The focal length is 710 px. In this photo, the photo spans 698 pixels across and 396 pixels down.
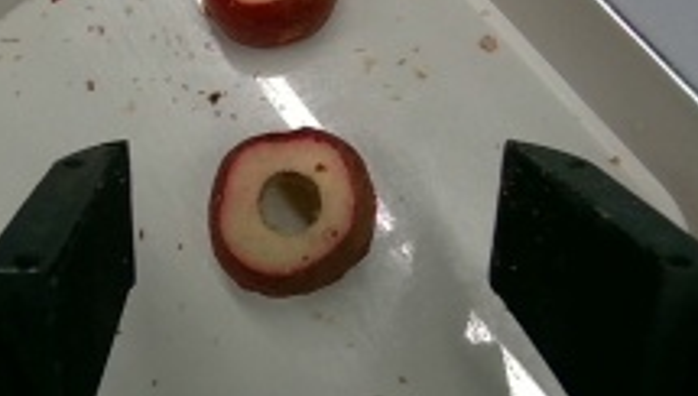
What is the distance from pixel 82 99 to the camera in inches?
5.57

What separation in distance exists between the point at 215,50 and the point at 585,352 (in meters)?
0.094

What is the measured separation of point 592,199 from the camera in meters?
0.083

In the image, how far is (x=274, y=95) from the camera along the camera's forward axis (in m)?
0.144

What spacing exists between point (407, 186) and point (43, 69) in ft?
0.263

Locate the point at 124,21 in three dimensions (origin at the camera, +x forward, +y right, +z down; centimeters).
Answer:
(14.5, -4.8, -3.8)

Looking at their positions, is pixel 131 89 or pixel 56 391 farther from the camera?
pixel 131 89

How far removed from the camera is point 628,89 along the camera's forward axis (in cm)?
13.9

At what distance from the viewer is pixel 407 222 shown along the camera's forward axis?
14.1 centimetres

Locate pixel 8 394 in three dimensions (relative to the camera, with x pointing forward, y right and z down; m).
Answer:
(0.066, -0.033, 0.019)

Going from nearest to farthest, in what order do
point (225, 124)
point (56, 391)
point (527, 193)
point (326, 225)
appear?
point (56, 391), point (527, 193), point (326, 225), point (225, 124)

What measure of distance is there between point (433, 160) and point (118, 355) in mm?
72

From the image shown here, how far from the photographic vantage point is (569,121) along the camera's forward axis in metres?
0.147

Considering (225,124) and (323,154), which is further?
(225,124)

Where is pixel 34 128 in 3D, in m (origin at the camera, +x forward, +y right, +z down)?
(0.140, -0.066, -0.014)

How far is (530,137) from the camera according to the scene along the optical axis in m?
0.145

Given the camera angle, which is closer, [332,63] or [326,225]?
[326,225]

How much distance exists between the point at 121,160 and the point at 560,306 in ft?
0.197

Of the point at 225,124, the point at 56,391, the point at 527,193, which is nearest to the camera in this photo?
the point at 56,391

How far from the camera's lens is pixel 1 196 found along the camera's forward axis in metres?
0.137

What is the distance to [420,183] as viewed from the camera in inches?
5.61

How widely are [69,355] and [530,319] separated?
5.8 cm

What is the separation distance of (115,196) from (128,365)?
54mm
